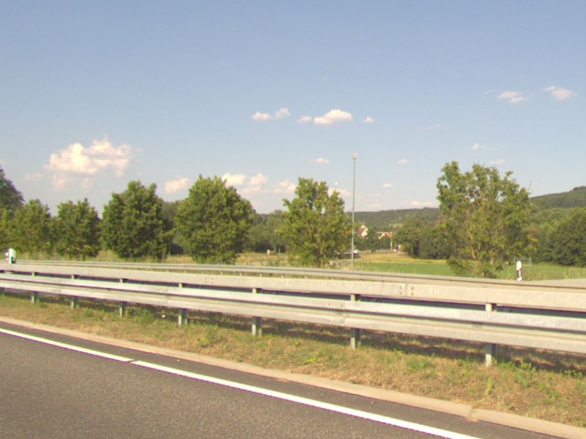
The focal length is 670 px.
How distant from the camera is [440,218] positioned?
39615 mm

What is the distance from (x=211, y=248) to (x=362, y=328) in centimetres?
5401

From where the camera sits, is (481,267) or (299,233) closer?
(481,267)

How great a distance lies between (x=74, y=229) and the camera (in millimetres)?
85712

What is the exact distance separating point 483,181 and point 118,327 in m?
29.4

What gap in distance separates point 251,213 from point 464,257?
29810 mm

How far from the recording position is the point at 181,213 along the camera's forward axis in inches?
2464

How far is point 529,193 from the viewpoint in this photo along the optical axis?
123 feet

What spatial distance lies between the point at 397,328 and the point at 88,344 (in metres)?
5.91

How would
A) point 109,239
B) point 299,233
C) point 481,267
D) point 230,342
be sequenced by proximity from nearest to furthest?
point 230,342
point 481,267
point 299,233
point 109,239

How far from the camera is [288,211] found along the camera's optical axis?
167ft

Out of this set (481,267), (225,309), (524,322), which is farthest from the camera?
(481,267)

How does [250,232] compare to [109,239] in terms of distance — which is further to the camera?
[109,239]

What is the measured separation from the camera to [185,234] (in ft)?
206

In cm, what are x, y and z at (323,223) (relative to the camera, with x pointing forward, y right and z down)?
(4878, 231, 27)

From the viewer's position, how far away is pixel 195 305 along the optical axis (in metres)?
10.3

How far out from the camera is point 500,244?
37.8m

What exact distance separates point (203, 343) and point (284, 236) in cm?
4016

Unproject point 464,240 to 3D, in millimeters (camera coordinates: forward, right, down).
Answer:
(40033, 10534, 1277)

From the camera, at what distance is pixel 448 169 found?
39585 millimetres

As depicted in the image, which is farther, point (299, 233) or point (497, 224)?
point (299, 233)

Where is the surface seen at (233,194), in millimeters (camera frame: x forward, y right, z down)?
(63694, -5228, -2249)

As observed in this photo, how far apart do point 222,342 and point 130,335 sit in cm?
208
